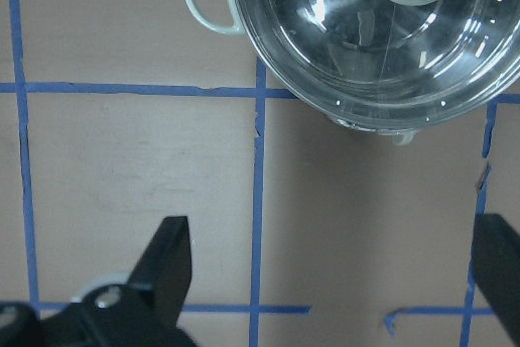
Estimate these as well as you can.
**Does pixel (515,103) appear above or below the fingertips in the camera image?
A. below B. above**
B

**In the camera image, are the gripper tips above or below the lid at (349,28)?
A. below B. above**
A

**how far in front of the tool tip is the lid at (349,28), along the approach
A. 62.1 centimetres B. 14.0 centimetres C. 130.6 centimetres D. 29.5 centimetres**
D

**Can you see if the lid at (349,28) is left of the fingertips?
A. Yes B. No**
B

